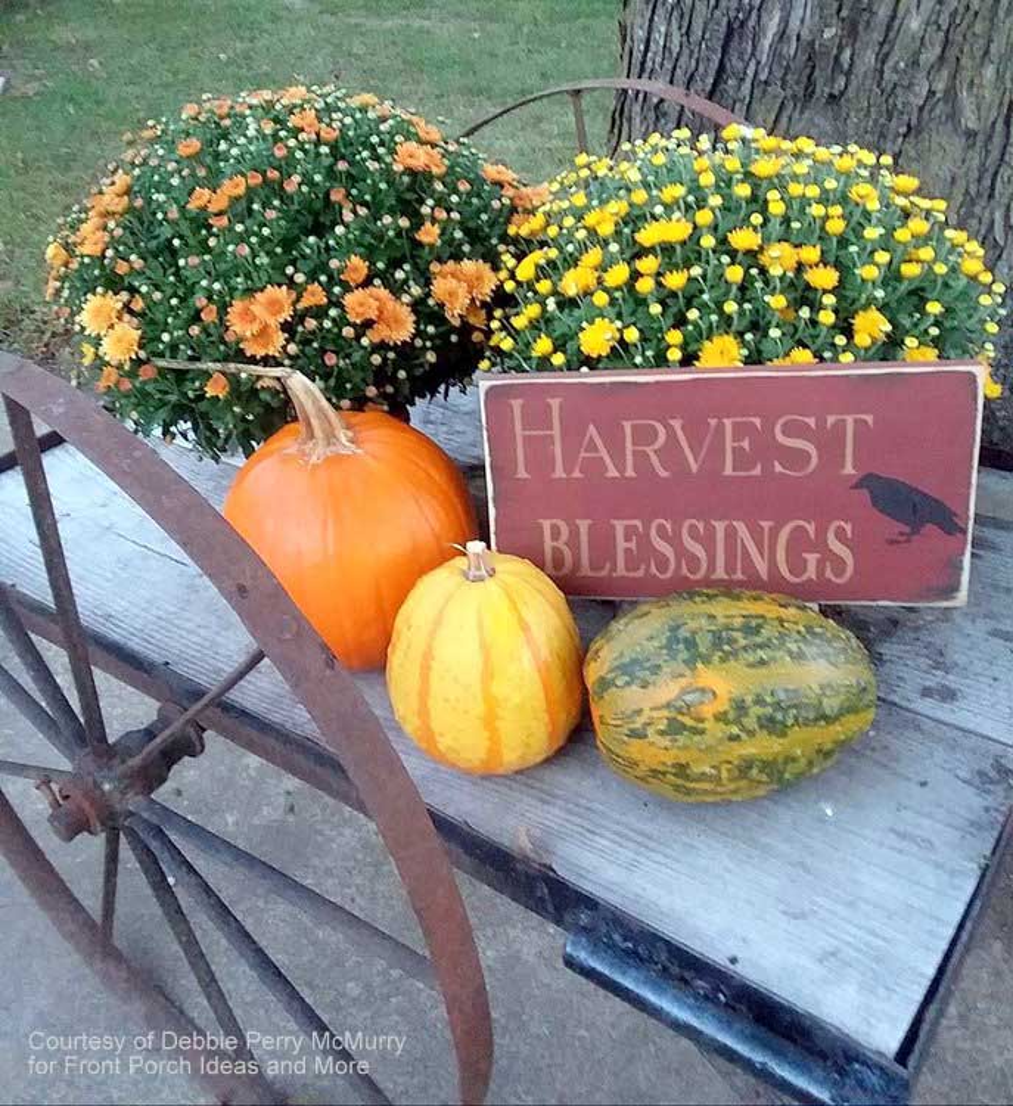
the wooden sign at 738,478 measured length ... 0.35 m
the orange mum plant at 280,260 measured length ... 0.41 m
width (the green and yellow gourd at 726,693) ... 0.19 m
the wooden sign at 738,478 camera range ... 1.27 m
the orange pumpkin at 348,518 distance from the wooden sign at 738,478 ... 0.30 m
